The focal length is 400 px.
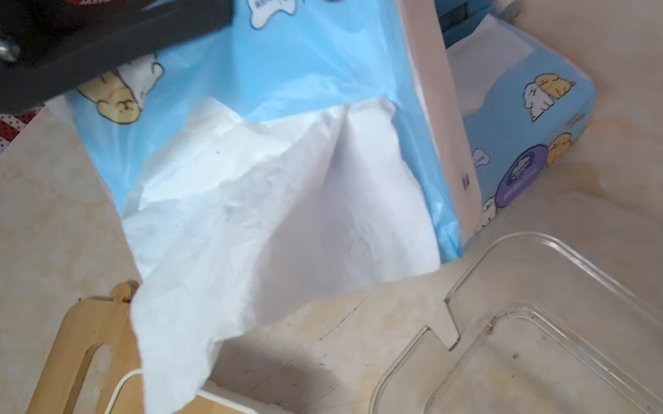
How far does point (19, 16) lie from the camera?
139mm

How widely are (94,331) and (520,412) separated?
0.358 metres

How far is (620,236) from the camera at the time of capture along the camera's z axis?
9.95 inches

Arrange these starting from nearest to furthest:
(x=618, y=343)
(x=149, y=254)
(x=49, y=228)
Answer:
(x=149, y=254) → (x=618, y=343) → (x=49, y=228)

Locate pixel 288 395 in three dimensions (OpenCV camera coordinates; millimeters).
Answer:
(-30, 131, 292)

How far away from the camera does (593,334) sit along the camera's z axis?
23.3 cm

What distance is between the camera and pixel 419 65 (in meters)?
0.125

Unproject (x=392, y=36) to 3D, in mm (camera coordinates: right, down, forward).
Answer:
(19, -47, 122)

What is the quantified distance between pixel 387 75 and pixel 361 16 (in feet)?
0.058

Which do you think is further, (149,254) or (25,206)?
(25,206)

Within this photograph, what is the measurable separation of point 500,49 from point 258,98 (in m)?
0.212

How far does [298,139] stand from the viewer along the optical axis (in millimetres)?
136

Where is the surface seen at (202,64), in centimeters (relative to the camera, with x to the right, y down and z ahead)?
(-4.4, -4.6, 15.3)

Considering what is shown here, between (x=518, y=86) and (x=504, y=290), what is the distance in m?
0.132

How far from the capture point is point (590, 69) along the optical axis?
319 mm

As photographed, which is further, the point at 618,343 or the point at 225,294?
the point at 618,343

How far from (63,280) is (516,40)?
459 mm

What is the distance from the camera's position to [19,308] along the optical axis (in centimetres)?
43.5

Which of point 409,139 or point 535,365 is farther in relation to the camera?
point 535,365

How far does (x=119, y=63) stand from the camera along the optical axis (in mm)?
150

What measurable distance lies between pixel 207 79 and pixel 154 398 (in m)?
0.099

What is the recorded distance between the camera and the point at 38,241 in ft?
1.539

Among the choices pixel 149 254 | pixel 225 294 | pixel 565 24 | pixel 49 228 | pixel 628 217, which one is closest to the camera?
pixel 225 294
